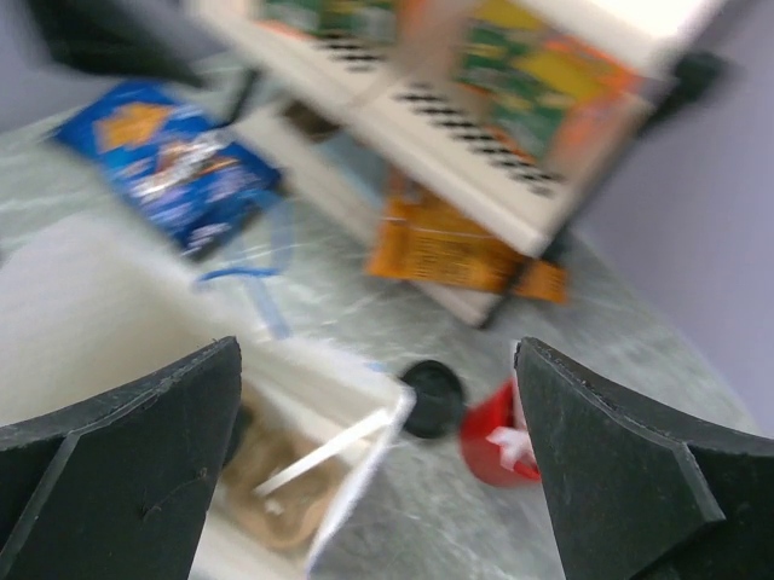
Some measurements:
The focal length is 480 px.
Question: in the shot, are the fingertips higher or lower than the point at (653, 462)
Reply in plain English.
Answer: In the shot, the fingertips appear higher than the point at (653, 462).

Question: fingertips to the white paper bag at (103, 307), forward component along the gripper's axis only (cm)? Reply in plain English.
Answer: 15.9 centimetres ahead.

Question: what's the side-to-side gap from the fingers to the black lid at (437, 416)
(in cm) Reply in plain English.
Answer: Maybe 5.4 centimetres to the right.

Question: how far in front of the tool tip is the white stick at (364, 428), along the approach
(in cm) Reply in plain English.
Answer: Approximately 8.6 centimetres.

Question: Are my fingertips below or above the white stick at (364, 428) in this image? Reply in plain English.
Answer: In the image, the fingertips are above the white stick at (364, 428).

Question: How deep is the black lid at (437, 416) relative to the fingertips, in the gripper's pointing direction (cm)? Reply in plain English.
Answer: About 16.7 centimetres.

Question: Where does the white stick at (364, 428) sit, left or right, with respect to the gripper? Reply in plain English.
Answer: The white stick at (364, 428)? left.

